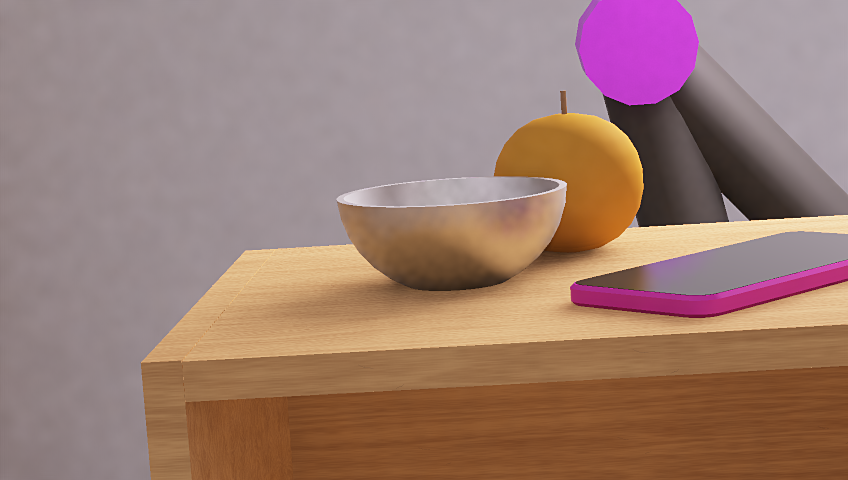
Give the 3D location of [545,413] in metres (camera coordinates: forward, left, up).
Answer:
(0.980, -0.058, -0.083)

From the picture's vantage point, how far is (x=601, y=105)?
362.5 cm

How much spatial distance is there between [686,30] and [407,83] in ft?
8.054

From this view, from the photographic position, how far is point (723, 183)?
4.636 ft

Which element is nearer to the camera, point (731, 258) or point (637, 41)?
point (731, 258)

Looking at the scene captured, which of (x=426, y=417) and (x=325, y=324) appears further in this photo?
(x=426, y=417)

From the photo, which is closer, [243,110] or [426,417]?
[426,417]

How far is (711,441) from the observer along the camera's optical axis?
3.206ft

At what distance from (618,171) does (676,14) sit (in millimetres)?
512

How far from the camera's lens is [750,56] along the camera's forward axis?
347.5 centimetres

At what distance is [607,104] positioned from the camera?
1415 mm

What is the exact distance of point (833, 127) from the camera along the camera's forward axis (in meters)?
3.423

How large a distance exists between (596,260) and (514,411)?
5.10 inches

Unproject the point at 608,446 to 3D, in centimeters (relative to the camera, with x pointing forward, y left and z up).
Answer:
(98.0, -8.8, -9.9)

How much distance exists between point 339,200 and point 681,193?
60.2 cm

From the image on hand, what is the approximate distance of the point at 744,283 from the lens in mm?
748

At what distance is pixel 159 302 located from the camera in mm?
4175
